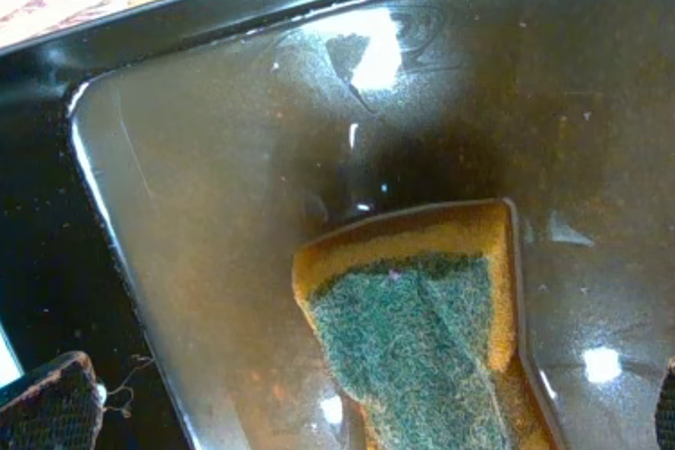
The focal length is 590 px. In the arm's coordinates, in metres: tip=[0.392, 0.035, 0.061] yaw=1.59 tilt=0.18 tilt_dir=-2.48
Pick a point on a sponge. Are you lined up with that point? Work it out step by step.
Sponge: at (405, 279)
Going straight down, the gripper lands at: (391, 289)
Offset right in the picture ≈ 0.003 m
Offset up in the picture ≈ 0.002 m
Picture right, in the arm's axes = (cos(yaw), sin(yaw)) = (cos(1.59), sin(1.59)) = (-0.019, 1.000)
Picture up, in the arm's axes = (-sin(yaw), cos(yaw)) = (-1.000, -0.019)
Move = offset right × picture right + offset up × picture up = 0.003 × (-0.019, 1.000) + 0.002 × (-1.000, -0.019) = (-0.002, 0.003) m
Target = tip + move = (0.392, 0.035) + (-0.002, 0.003) = (0.390, 0.038) m
Length of the move = √((-0.002)² + 0.003²) = 0.004 m
Lined up (within 0.02 m)? 0.004 < 0.02, so yes
